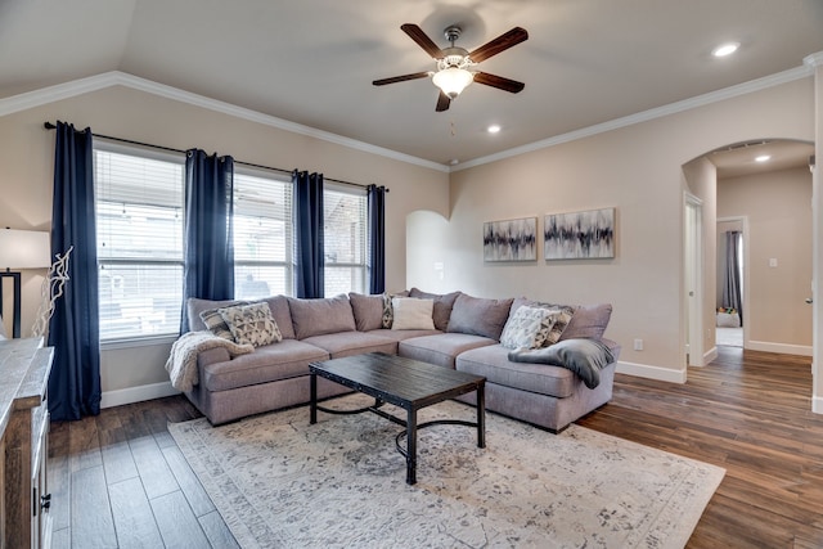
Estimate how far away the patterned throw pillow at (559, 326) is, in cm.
341.4
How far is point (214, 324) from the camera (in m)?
3.494
